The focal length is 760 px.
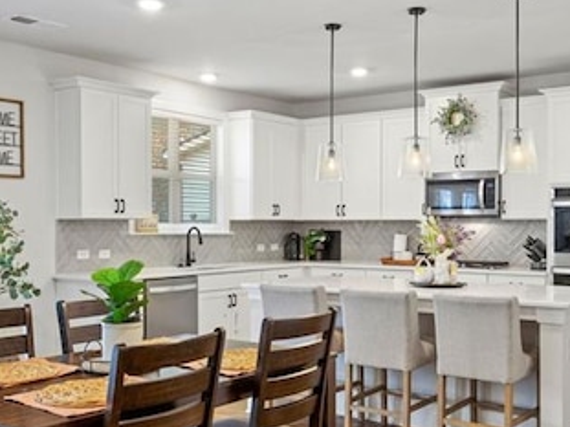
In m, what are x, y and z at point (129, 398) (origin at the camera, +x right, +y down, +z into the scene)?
(-0.43, 0.51, 2.10)

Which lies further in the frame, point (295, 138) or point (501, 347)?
point (295, 138)

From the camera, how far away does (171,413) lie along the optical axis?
7.36ft

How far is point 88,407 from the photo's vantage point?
221cm

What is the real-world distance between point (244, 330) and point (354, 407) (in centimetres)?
256

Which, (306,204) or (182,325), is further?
(306,204)

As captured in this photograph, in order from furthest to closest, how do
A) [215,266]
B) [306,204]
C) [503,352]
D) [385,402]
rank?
[306,204], [215,266], [385,402], [503,352]

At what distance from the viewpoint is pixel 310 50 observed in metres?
5.90

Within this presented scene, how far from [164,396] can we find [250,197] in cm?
531

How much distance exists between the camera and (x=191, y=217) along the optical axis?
7.23m

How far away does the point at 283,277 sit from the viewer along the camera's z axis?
292 inches

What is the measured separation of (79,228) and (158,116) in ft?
4.31

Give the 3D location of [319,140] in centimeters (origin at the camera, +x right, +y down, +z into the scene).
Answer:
(36, -76, 797)

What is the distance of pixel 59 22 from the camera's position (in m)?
5.15

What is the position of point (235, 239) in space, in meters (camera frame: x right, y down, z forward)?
(-0.50, 0.26, 7.73)

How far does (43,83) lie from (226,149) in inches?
81.4

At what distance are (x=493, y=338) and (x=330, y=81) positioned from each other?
12.0 ft

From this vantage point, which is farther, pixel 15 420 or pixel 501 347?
pixel 501 347

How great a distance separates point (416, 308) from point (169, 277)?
8.05 ft

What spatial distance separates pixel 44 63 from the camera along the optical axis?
5934mm

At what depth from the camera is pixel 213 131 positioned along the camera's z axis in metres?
7.45

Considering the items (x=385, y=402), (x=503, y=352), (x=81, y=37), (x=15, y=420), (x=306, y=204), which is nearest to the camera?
(x=15, y=420)

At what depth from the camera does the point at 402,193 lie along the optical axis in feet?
24.3
